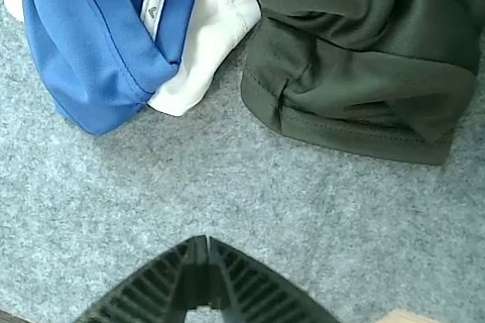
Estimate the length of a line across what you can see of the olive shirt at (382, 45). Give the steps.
Physical span ~ 10.5 cm
Edge pixels: (250, 45), (478, 45)
Span in pixels = 478 - 250 = 228 px
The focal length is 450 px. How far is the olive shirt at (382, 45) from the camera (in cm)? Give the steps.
Distance = focal length * physical span / span in pixels = 450 * 10.5 / 228 = 20.7 cm
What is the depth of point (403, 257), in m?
0.238
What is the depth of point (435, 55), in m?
0.191
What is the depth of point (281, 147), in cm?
25.1
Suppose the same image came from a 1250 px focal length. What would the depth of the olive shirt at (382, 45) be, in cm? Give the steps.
Distance = focal length * physical span / span in pixels = 1250 * 10.5 / 228 = 57.6 cm
